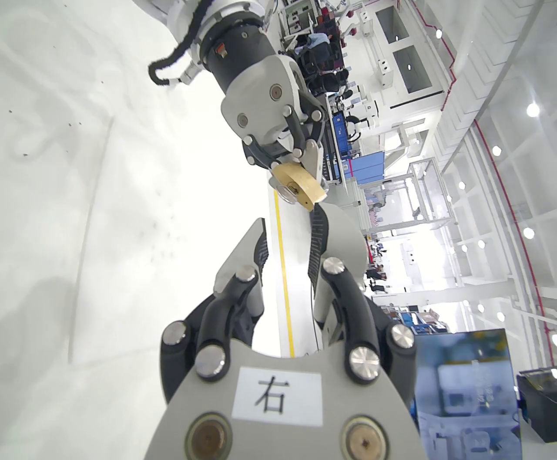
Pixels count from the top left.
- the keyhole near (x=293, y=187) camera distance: 0.18 metres
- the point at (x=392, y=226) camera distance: 2.86 metres
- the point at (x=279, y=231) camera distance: 2.28 metres
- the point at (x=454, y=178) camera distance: 5.77 metres
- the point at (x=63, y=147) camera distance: 0.21 metres
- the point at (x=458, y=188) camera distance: 5.66 metres
